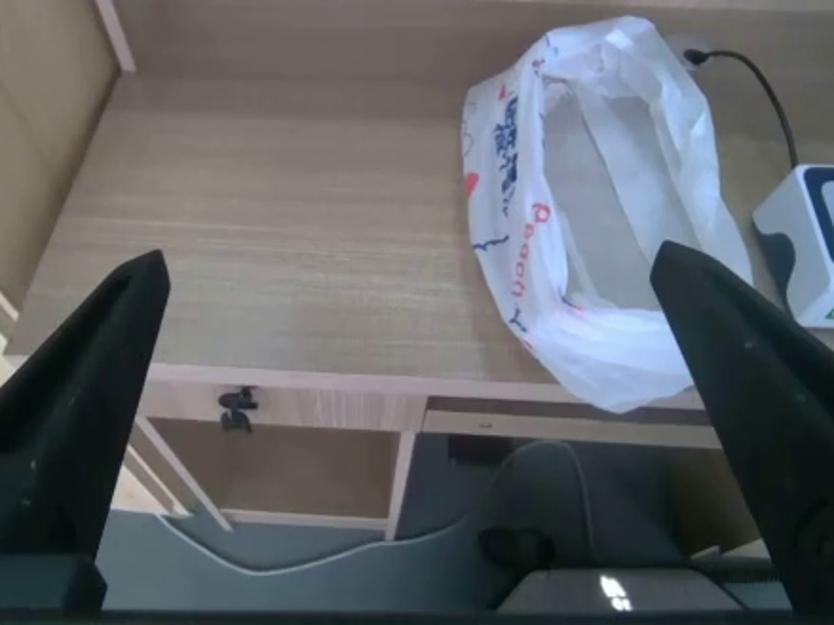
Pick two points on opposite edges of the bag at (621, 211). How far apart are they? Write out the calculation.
Actual size ~ 19.7 cm
Endpoints: (475, 250), (719, 186)
Size in the image = sqrt((719 - 475)**2 + (250 - 186)**2) = 252 px
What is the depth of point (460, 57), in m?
0.66
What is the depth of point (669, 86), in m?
0.54
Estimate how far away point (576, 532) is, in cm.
107.1
